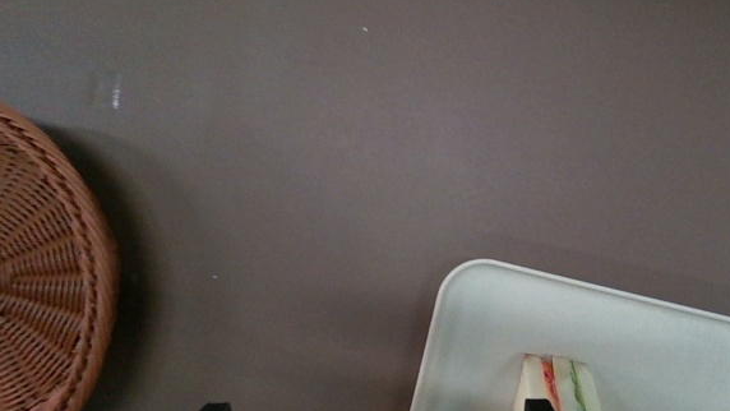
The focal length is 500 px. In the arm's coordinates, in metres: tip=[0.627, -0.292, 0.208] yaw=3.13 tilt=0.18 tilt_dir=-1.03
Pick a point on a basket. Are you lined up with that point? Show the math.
Basket: at (45, 309)
Where the gripper would land: (421, 292)
Error right in the image ≈ -0.293 m
Error up in the image ≈ -0.011 m
Image right, in the arm's axes = (cos(yaw), sin(yaw)) = (cos(3.13), sin(3.13)) = (-1.000, 0.012)
Image up, in the arm's axes = (-sin(yaw), cos(yaw)) = (-0.012, -1.000)
Move = error right × image right + error up × image up = -0.293 × (-1.000, 0.012) + (-0.011) × (-0.012, -1.000) = (0.293, 0.007) m
Target = tip + move = (0.627, -0.292) + (0.293, 0.007) = (0.920, -0.285) m
Length of the move = √(0.293² + 0.007²) = 0.293 m
Lined up (within 0.02 m)? 0.293 ≥ 0.02, so no
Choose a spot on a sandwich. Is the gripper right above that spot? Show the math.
Sandwich: at (568, 393)
Where the gripper would land: (421, 292)
Error right in the image ≈ 0.102 m
Error up in the image ≈ -0.067 m
Image right, in the arm's axes = (cos(yaw), sin(yaw)) = (cos(3.13), sin(3.13)) = (-1.000, 0.012)
Image up, in the arm's axes = (-sin(yaw), cos(yaw)) = (-0.012, -1.000)
Move = error right × image right + error up × image up = 0.102 × (-1.000, 0.012) + (-0.067) × (-0.012, -1.000) = (-0.101, 0.068) m
Target = tip + move = (0.627, -0.292) + (-0.101, 0.068) = (0.526, -0.224) m
Length of the move = √((-0.101)² + 0.068²) = 0.122 m
Lined up (within 0.02 m)? 0.122 ≥ 0.02, so no
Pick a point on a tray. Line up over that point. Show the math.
Tray: at (689, 341)
Where the gripper would land: (421, 292)
Error right in the image ≈ 0.191 m
Error up in the image ≈ -0.035 m
Image right, in the arm's axes = (cos(yaw), sin(yaw)) = (cos(3.13), sin(3.13)) = (-1.000, 0.012)
Image up, in the arm's axes = (-sin(yaw), cos(yaw)) = (-0.012, -1.000)
Move = error right × image right + error up × image up = 0.191 × (-1.000, 0.012) + (-0.035) × (-0.012, -1.000) = (-0.191, 0.037) m
Target = tip + move = (0.627, -0.292) + (-0.191, 0.037) = (0.436, -0.255) m
Length of the move = √((-0.191)² + 0.037²) = 0.195 m
Lined up already (within 0.02 m)? 0.195 ≥ 0.02, so no
